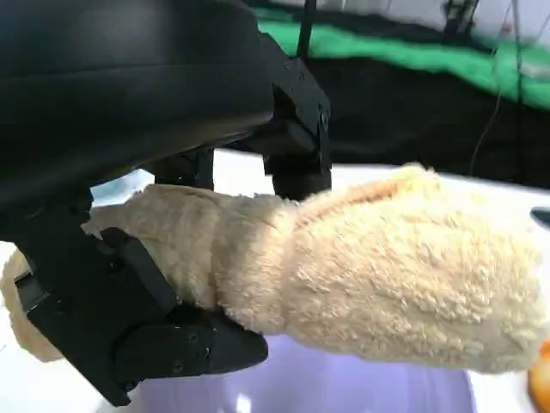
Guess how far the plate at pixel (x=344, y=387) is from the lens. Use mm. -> 208 millimetres
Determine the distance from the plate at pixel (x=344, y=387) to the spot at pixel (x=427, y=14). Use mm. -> 1646 millimetres
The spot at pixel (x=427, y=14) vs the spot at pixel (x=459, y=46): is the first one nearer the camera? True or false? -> False
